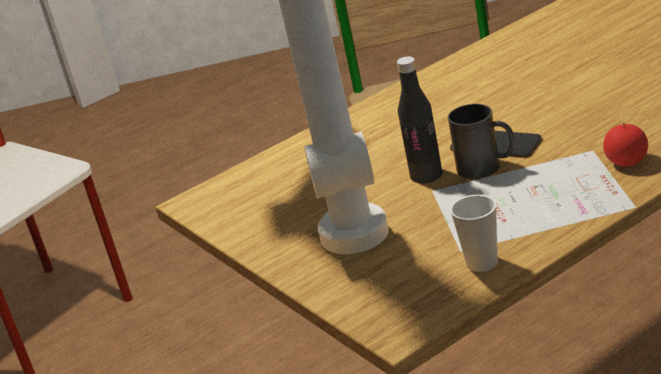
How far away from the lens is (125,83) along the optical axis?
5.049m

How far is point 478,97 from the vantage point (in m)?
2.446

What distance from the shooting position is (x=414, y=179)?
7.227 feet

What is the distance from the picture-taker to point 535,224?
79.11 inches

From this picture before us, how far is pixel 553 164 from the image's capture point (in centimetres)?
216.5

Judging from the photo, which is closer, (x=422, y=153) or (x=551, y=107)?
(x=422, y=153)

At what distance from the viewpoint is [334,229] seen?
6.737 feet

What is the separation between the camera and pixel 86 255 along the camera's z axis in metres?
3.903

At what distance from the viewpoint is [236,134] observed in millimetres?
4443

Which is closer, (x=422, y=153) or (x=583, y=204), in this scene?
(x=583, y=204)

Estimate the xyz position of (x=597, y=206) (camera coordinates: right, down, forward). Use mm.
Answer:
(442, 33, 2019)

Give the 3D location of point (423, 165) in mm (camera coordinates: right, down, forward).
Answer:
(166, -38, 2177)

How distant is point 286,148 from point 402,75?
0.391 meters

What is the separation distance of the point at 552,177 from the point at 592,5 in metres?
0.738

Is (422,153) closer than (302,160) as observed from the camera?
Yes

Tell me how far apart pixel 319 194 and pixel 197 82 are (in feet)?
9.843

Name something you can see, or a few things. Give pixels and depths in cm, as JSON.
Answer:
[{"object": "bottle", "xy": [417, 126], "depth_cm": 213.8}]

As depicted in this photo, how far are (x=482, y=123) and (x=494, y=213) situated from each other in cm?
28.6
